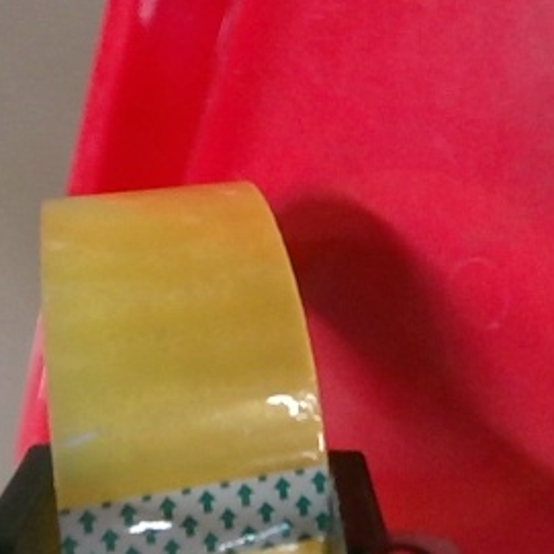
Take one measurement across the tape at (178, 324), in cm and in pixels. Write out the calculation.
True size ≈ 4.6 cm
Edges: (51, 450), (320, 407)
Apparent size = √((320 − 51)² + (450 − 407)²) = 272 px
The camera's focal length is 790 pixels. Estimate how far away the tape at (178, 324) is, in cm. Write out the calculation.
Distance = focal length × true size / apparent size = 790 × 4.6 / 272 = 13.4 cm
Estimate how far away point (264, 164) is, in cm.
23.2
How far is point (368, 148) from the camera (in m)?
0.202
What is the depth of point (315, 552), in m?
0.137
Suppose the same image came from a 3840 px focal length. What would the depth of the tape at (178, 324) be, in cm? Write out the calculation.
Distance = focal length × true size / apparent size = 3840 × 4.6 / 272 = 64.9 cm
